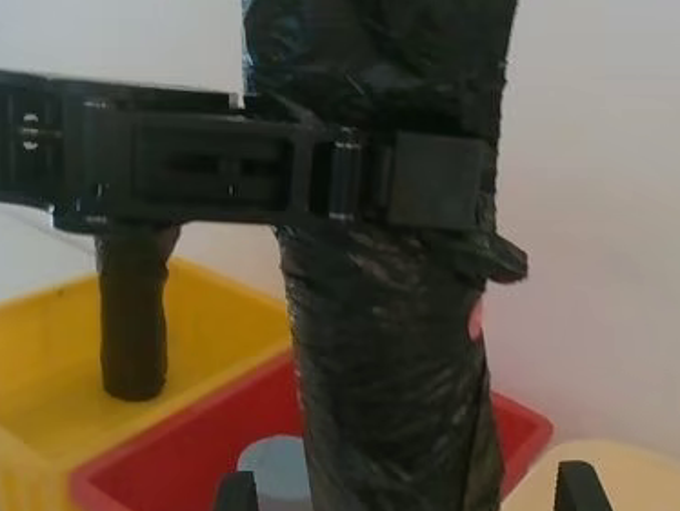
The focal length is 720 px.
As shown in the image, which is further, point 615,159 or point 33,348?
point 33,348

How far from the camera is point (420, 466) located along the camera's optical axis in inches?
6.24

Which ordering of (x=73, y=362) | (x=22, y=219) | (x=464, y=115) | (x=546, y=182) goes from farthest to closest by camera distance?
1. (x=22, y=219)
2. (x=73, y=362)
3. (x=546, y=182)
4. (x=464, y=115)

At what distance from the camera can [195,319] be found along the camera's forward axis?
0.584 m

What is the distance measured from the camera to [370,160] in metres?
0.131

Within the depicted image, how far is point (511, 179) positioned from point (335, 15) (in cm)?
34.6

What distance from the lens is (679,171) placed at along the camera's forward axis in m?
0.396

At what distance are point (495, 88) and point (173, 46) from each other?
1.702 feet

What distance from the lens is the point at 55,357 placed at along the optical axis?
532 millimetres

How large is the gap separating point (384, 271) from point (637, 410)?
36.5 cm

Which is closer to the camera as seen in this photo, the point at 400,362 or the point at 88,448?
the point at 400,362

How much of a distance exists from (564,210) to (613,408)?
0.134m

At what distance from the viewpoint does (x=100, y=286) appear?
0.474 meters

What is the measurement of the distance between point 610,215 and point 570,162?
0.040 metres

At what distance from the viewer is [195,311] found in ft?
1.912

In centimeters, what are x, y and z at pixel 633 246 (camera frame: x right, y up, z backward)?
(17.4, 0.5, -42.1)

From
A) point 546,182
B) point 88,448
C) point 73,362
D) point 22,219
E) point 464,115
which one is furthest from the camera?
point 22,219

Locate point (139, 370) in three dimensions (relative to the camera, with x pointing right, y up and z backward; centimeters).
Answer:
(-14.2, -8.2, -50.6)

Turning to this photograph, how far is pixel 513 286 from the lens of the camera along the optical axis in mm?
476

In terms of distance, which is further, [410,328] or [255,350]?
[255,350]

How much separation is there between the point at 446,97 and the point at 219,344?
47.5 cm

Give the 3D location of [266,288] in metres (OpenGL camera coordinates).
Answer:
(-0.062, -0.029, -0.612)

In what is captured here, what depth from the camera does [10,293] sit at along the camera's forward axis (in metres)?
0.624
